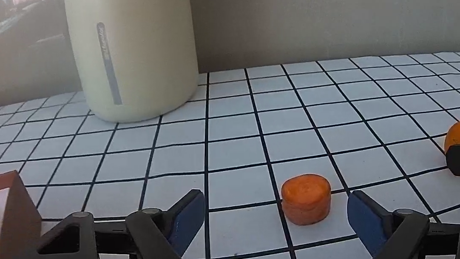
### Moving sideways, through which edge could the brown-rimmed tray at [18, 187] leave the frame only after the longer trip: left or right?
Right.

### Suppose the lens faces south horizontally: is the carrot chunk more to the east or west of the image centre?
West.

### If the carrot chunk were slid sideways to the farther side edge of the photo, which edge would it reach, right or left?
Left.

